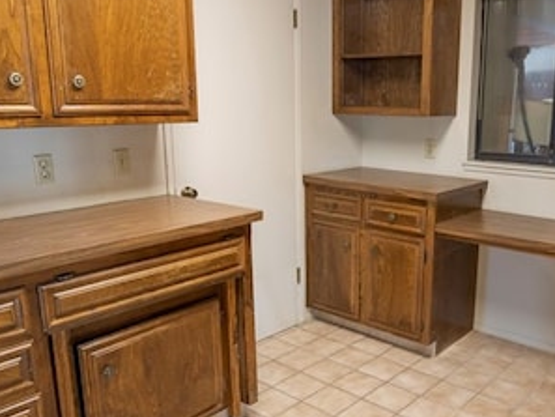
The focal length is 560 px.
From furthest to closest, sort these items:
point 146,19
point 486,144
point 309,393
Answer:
point 486,144, point 309,393, point 146,19

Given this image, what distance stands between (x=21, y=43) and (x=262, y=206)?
5.12 feet

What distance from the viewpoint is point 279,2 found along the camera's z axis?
305 cm

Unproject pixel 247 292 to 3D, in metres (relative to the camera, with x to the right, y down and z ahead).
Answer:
(-0.11, 0.35, 2.30)

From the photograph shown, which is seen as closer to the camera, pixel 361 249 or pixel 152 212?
pixel 152 212

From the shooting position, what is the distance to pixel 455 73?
10.0 feet

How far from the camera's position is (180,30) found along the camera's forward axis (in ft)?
7.29

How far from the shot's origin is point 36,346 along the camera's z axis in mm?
1749

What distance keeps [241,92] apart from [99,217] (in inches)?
44.2

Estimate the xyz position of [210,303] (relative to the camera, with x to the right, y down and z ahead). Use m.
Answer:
(-0.25, 0.37, 2.20)

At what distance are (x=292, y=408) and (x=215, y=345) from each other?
543mm

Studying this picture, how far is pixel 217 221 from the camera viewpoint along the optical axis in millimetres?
2101

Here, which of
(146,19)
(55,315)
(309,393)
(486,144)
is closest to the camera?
(55,315)

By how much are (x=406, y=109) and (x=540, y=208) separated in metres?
0.91

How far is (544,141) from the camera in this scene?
286 centimetres

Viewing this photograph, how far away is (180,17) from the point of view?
7.26ft

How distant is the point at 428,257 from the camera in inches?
109

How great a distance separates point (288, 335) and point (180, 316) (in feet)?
4.31

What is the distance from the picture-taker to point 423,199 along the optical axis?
108 inches

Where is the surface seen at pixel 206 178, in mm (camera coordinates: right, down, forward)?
(-340, -147, 2867)

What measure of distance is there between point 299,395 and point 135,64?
1.61 m

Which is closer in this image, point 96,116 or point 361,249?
point 96,116
